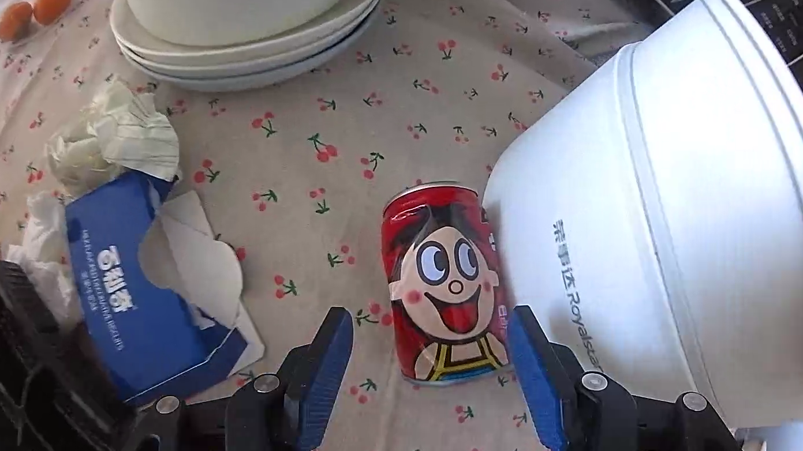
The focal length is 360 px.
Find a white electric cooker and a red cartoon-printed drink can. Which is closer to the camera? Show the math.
White electric cooker: pixel (679, 222), depth ≈ 8.9 cm
Red cartoon-printed drink can: pixel (445, 286), depth ≈ 13.3 cm
Compare the depths: 8.9 < 13.3
Answer: white electric cooker
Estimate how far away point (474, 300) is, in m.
0.136
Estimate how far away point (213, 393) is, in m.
0.123
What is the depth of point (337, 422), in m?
0.144
